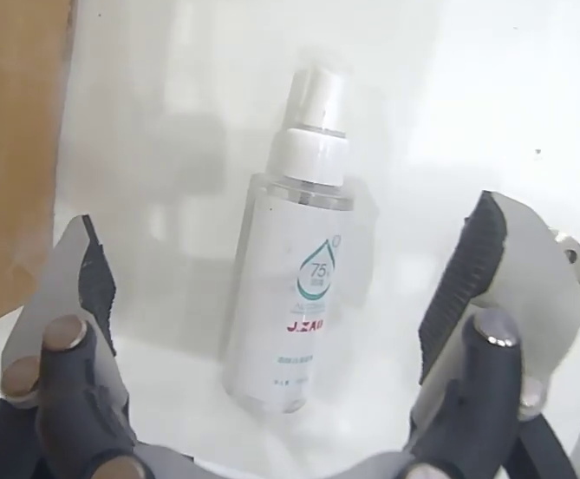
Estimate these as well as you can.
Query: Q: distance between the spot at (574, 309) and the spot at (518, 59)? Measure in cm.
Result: ~12.9 centimeters
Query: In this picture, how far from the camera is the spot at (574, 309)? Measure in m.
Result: ~0.080 meters
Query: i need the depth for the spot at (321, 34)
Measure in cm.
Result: ~17.4 centimeters
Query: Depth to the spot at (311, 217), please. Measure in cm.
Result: ~15.4 centimeters
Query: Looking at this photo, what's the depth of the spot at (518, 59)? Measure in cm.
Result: ~16.5 centimeters
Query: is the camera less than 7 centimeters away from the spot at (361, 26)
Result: No
